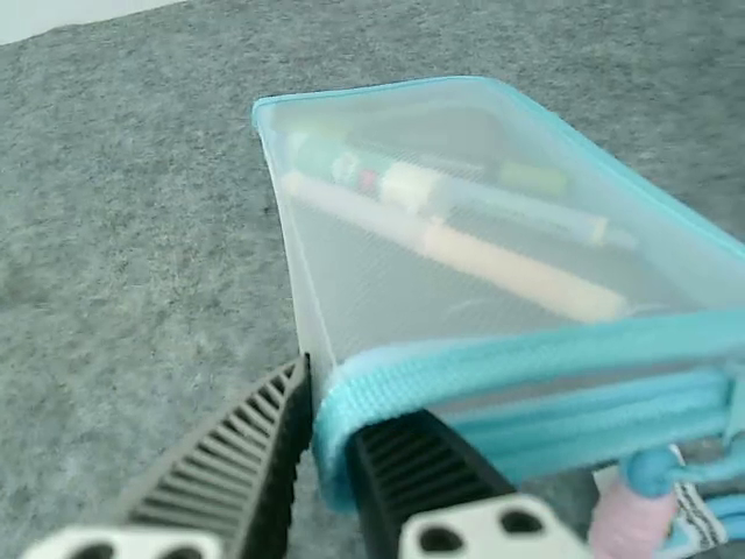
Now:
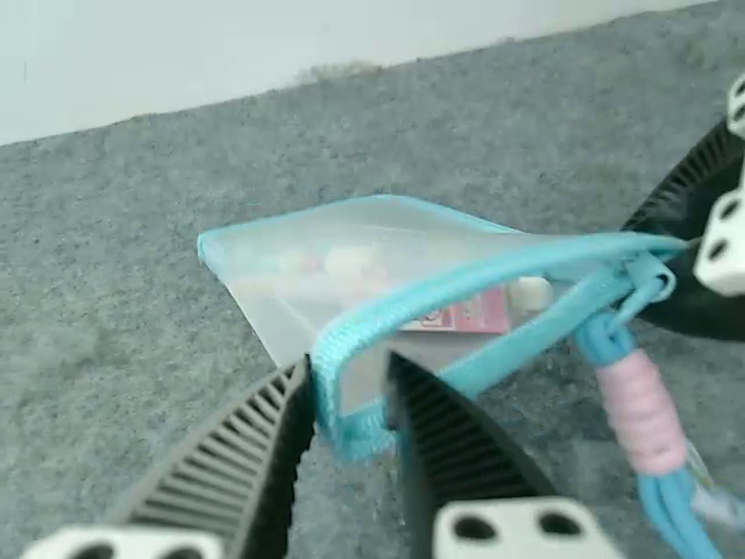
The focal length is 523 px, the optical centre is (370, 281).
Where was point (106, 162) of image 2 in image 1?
[22, 79]
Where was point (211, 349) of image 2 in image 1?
[144, 280]
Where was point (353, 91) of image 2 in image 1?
out of view
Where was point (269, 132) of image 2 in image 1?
[210, 36]
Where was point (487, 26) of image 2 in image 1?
out of view
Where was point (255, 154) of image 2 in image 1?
[194, 61]
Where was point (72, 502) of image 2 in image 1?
out of view
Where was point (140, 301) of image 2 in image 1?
[60, 230]
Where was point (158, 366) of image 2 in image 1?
[82, 302]
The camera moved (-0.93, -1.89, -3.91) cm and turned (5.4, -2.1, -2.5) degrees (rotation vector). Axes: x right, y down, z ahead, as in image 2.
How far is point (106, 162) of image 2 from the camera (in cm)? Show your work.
Match in image 1: (22, 79)
Lens distortion: small
Without the rotation = (22, 79) rotated by (-5.4, 2.1, 2.5) degrees = (67, 124)
Disparity in x = 67 - 106 = -39 px
Pixels from centre = 67 - 370 = -303 px
Depth = (focal length * move right - pixels from centre * move ahead) / disparity = (523 * (-0.93) - (-303) * (-3.91)) / (-39) = (-486.39 - 1184.73) / (-39) = -1671.12 / (-39) = 42.8 cm
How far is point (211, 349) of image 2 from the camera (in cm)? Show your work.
Match in image 1: (144, 280)
Lens distortion: small
Without the rotation = (144, 280) rotated by (-5.4, 2.1, 2.5) degrees = (165, 320)
Disparity in x = 165 - 211 = -46 px
Pixels from centre = 165 - 370 = -205 px
Depth = (focal length * move right - pixels from centre * move ahead) / disparity = (523 * (-0.93) - (-205) * (-3.91)) / (-46) = (-486.39 - 801.55) / (-46) = -1287.94 / (-46) = 28.0 cm
